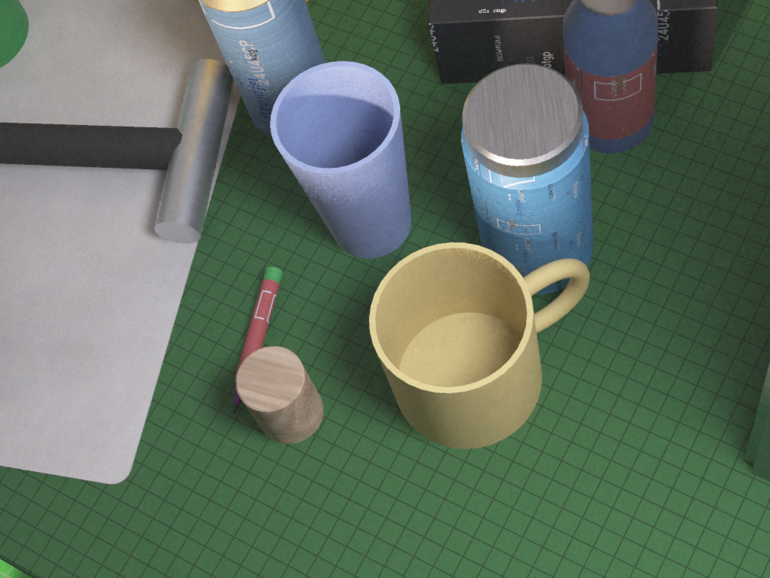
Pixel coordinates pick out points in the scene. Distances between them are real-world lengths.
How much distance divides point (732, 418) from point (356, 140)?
247 millimetres

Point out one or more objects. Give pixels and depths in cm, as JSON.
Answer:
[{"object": "jar", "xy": [529, 167], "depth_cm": 61.6}, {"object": "hammer", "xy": [144, 149], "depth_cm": 79.0}]

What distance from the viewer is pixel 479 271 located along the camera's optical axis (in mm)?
685

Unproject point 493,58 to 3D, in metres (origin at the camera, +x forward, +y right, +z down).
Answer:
(0.780, 0.062, -0.133)

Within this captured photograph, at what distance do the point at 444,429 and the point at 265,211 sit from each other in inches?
7.28

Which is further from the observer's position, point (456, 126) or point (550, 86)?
point (456, 126)

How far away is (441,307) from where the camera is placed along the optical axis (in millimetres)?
726

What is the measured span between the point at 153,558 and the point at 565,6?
0.370 meters

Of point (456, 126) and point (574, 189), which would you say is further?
point (456, 126)

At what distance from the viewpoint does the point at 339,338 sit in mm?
746

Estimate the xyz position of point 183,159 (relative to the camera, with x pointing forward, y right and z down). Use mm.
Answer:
(779, -116, -74)

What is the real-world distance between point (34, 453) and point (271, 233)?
180 mm

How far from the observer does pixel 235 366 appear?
0.748 metres

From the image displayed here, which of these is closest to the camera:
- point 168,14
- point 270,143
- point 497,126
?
point 497,126

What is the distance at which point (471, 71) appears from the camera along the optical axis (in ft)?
2.599

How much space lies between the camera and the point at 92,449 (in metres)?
0.739

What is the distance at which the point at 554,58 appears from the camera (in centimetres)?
77.7

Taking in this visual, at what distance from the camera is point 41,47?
2.838 ft
